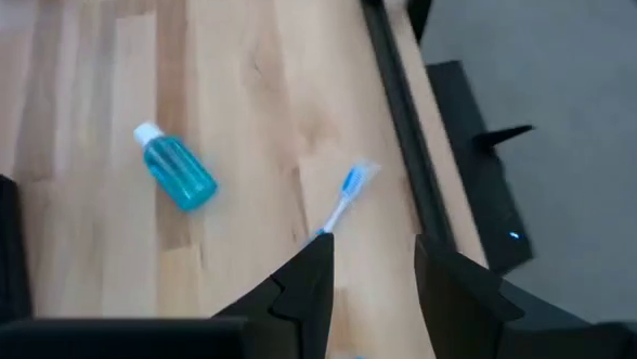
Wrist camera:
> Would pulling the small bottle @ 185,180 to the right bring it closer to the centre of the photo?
yes
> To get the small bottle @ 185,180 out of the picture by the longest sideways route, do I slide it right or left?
right
